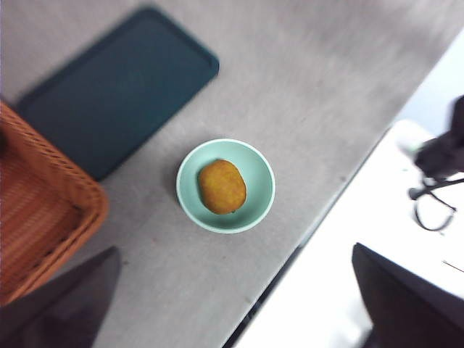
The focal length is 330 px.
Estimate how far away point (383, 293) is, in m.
0.099
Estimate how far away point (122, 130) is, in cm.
45.9
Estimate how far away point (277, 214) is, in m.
0.454
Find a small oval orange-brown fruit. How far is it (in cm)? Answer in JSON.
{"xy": [222, 186], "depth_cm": 41.1}
